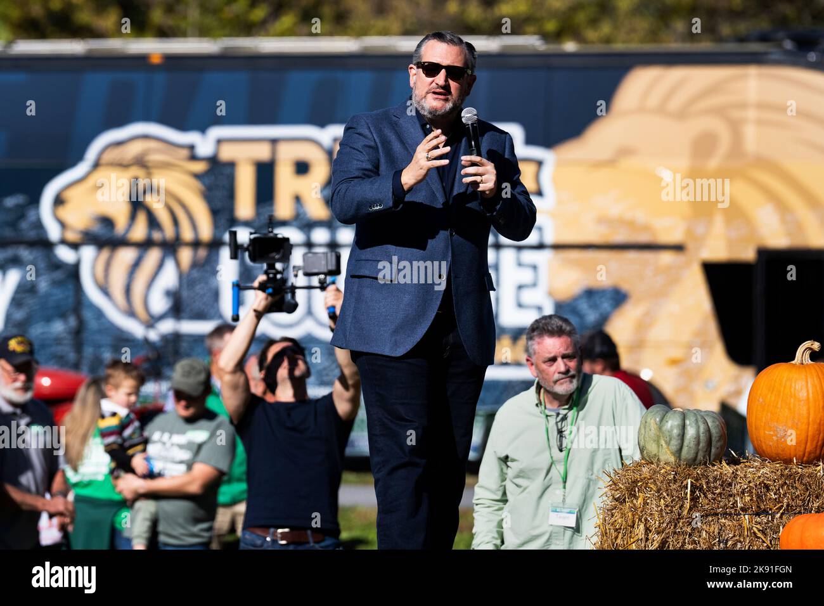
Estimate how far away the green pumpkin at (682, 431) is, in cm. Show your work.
Edge pixels: (638, 432), (726, 439)
True span ≈ 33.1 cm
Span in pixels = √((726 − 638)² + (439 − 432)²) = 88 px
Focal length ≈ 2190 px
Distance = focal length × true span / span in pixels = 2190 × 33.1 / 88 = 823.7 cm
